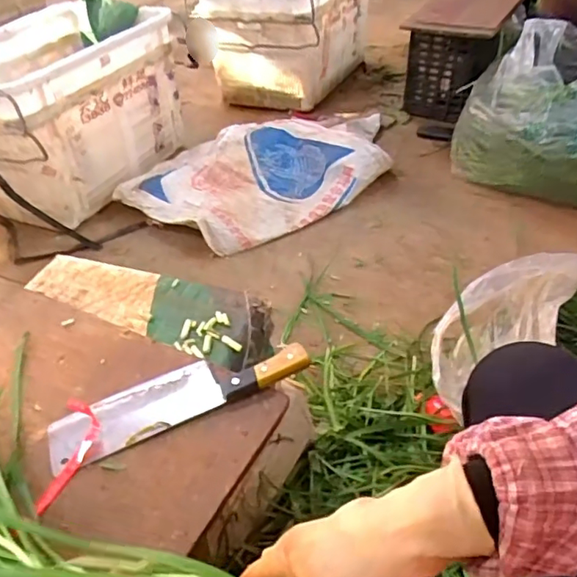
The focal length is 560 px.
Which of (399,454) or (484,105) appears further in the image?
(484,105)

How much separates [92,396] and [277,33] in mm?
1458

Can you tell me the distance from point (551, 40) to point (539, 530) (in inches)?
58.24

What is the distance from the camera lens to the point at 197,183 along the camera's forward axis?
1515mm

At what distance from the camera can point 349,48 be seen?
205.8cm

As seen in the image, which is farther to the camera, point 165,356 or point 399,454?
point 399,454

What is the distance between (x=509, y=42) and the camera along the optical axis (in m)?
1.63

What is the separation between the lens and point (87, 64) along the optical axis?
54.57 inches

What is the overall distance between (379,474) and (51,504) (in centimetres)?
47.6

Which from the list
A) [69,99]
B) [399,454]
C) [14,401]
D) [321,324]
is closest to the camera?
[14,401]

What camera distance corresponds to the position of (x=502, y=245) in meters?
1.32

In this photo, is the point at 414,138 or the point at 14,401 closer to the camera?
the point at 14,401

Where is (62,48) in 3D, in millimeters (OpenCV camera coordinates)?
(-687, -729, 1700)

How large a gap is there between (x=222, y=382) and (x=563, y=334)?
1.904 feet

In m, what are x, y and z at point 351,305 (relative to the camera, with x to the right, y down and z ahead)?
(0.137, 0.038, 1.212)

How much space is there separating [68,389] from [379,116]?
1.48 meters

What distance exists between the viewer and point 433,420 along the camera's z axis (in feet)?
3.08

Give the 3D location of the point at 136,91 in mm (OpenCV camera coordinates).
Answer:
(-415, -540, 1528)

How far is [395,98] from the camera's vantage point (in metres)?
1.96

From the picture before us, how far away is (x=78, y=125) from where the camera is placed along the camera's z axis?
141.0 cm

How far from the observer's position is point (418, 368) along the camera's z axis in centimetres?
106.1

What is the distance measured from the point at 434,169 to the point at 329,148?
32.7 cm

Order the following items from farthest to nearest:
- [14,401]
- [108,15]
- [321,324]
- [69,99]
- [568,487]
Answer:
[108,15] > [69,99] > [321,324] > [14,401] > [568,487]
